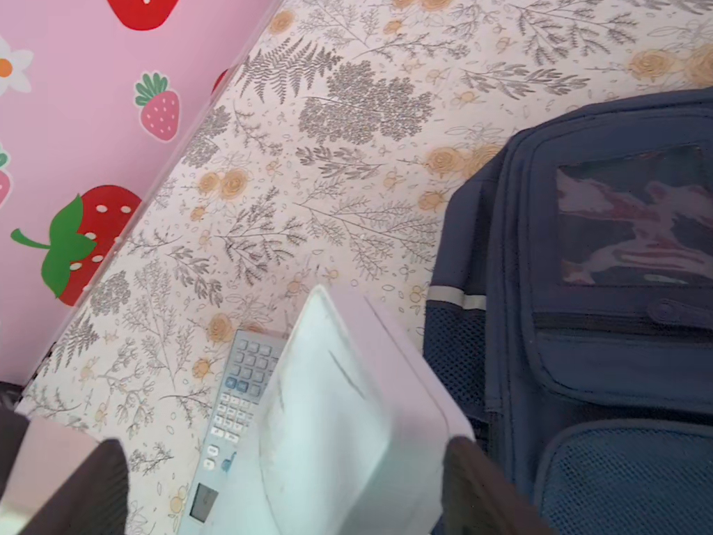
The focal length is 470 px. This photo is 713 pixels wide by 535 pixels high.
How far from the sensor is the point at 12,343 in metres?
0.565

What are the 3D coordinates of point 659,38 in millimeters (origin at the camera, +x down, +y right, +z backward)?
(-178, 243, -405)

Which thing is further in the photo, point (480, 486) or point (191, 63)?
point (191, 63)

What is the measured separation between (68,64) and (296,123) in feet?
0.915

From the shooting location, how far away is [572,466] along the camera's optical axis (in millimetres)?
258

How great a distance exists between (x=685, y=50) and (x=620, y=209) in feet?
0.583

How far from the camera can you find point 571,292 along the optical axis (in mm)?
308

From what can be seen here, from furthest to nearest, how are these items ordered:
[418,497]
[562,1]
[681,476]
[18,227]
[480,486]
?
[18,227] > [562,1] > [681,476] > [418,497] > [480,486]

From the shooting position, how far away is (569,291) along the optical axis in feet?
1.010

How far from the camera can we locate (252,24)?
2.180ft

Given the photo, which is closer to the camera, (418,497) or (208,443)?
(418,497)

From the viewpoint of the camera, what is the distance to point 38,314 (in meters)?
0.577

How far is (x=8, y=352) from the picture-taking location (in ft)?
1.854

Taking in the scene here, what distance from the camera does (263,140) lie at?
534mm

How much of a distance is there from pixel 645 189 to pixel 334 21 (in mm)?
402

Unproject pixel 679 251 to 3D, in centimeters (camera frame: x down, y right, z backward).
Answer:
(-1.2, 17.7, -29.5)

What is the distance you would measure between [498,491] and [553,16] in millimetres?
474

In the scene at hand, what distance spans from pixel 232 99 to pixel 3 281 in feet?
1.167

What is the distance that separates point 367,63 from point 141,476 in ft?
1.508

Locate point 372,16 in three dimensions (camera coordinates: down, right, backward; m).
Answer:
(-0.283, 0.018, -0.539)

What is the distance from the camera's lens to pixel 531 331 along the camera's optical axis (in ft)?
1.010

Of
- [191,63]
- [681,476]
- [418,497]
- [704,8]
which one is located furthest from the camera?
[191,63]

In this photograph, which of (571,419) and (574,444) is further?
(571,419)
